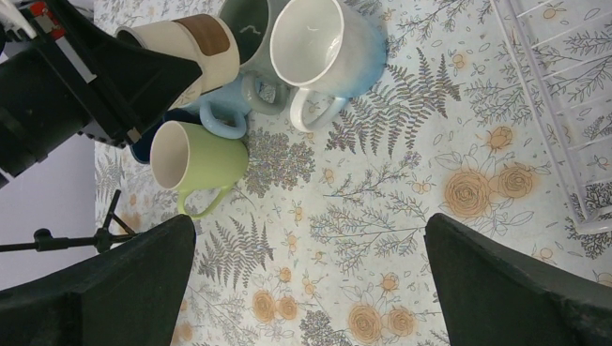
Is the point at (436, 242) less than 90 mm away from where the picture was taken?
no
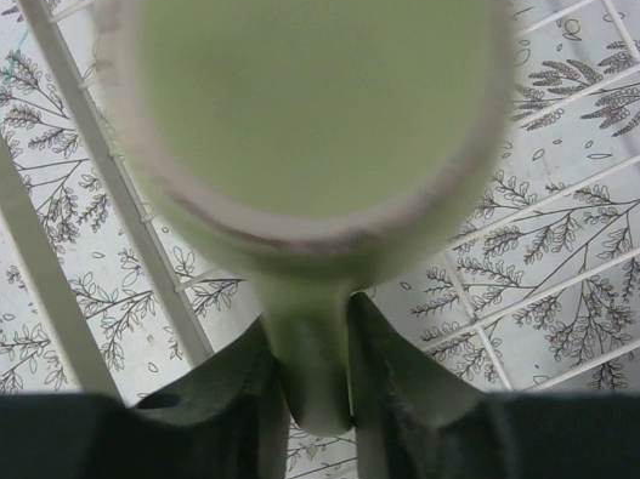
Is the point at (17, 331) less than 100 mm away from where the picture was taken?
no
